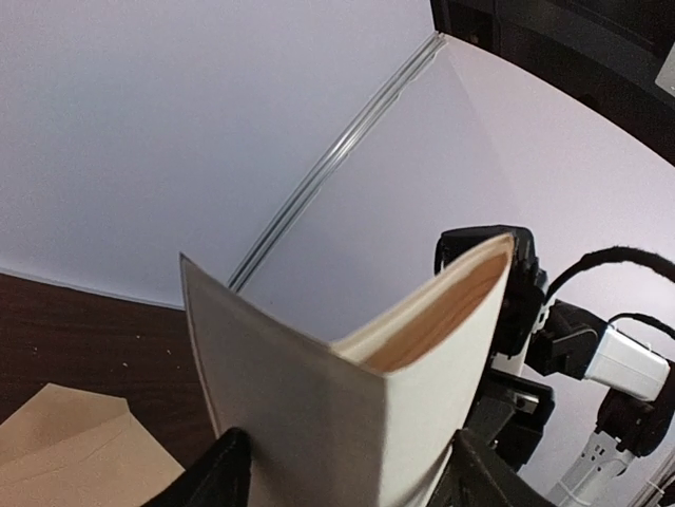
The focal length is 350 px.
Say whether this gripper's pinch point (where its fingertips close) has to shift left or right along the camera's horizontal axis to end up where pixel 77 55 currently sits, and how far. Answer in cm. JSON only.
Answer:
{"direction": "left", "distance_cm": 34.1}

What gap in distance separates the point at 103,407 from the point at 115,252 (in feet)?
0.96

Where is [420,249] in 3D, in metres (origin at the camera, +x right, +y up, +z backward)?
(0.151, 0.029, -0.723)

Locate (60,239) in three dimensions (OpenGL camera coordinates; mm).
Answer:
(-436, 38, -420)

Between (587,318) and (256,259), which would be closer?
(587,318)

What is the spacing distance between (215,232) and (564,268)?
70.8 cm

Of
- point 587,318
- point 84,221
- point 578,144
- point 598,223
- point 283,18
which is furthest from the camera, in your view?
point 578,144

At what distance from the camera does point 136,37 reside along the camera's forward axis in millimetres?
353

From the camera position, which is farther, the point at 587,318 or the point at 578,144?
the point at 578,144

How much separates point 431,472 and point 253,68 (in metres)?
0.63

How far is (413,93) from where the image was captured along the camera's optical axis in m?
0.82

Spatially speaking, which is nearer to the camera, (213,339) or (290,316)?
(213,339)

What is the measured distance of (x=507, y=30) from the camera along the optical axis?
93.77 inches

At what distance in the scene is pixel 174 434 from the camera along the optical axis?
1.241 feet

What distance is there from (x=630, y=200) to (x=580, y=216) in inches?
5.28

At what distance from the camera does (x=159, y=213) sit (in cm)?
56.0

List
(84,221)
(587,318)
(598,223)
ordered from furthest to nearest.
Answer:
(598,223) > (84,221) > (587,318)

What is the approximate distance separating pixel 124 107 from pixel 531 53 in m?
3.12

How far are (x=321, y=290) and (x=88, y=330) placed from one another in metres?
0.48

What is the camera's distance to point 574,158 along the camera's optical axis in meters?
0.65

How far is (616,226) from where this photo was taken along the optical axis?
0.59 metres

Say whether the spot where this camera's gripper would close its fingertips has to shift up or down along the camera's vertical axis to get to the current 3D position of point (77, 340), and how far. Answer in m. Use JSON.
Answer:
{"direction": "down", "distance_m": 0.050}

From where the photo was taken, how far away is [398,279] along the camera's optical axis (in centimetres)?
72.3

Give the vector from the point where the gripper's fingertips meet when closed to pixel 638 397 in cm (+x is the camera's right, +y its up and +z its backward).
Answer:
(33.0, -9.9, -19.7)

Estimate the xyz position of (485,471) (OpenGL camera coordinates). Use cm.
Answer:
(3.1, -4.6, -6.6)

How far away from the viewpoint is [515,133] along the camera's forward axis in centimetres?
71.0

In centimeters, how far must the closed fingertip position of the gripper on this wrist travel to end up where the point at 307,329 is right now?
68.0
